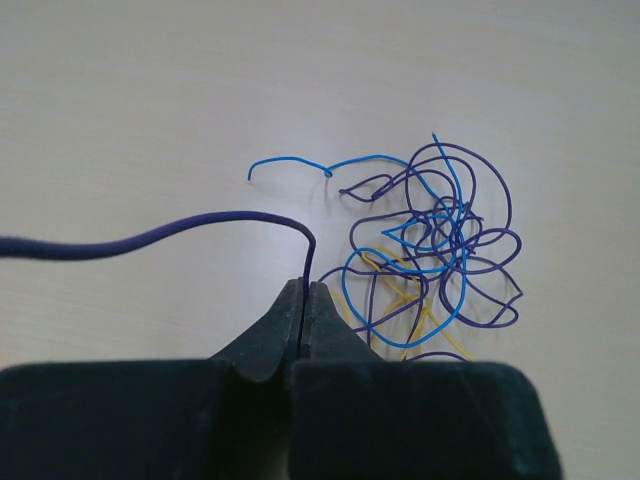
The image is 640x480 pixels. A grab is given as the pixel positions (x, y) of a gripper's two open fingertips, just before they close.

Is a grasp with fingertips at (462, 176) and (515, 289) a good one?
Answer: No

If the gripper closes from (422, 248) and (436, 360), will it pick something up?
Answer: Yes

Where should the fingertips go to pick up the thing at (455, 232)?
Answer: [[430, 189], [489, 302]]

